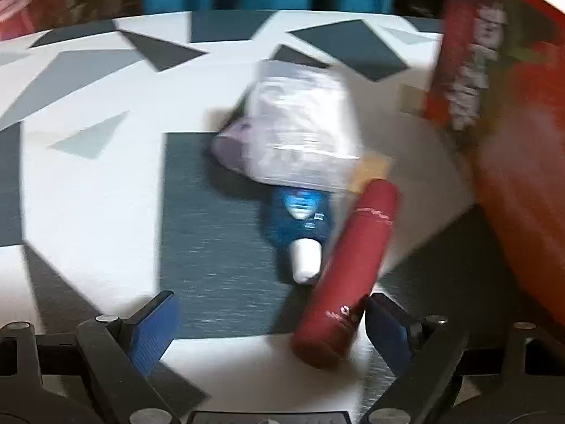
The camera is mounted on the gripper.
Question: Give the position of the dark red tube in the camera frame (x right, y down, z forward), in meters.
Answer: 0.035, 0.029, 0.165

